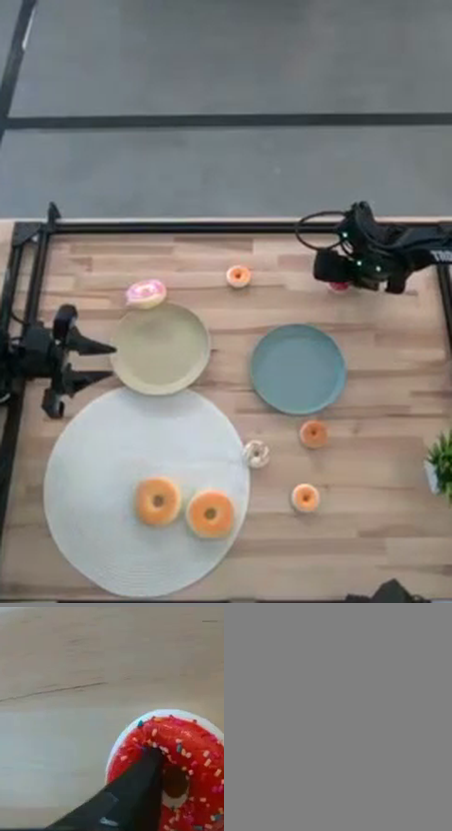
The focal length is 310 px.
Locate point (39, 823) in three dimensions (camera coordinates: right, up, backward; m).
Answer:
(-0.032, -0.047, -0.149)

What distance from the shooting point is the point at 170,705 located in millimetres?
116

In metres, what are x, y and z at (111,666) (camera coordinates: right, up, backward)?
(0.000, 0.021, -0.126)

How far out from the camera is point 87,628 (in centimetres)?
12.9

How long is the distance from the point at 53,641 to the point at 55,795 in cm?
6.7

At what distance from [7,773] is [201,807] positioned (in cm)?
9.7

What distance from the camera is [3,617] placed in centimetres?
14.7

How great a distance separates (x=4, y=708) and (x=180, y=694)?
82 mm

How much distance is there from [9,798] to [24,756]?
2.2 centimetres

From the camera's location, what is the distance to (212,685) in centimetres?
10.8

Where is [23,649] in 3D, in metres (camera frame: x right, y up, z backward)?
(-0.037, 0.031, -0.144)

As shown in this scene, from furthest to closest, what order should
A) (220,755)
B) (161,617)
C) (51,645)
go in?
1. (51,645)
2. (161,617)
3. (220,755)

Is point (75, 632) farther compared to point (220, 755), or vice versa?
point (75, 632)

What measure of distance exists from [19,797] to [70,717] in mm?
47

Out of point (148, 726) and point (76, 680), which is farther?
point (76, 680)

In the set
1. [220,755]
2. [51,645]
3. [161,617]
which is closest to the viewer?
[220,755]

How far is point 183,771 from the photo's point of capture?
0.10 m

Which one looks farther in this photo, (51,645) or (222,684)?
(51,645)

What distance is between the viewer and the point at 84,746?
0.14m

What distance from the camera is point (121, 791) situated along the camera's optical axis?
7.4 centimetres

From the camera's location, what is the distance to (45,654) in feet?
0.46

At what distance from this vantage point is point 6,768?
0.508 ft
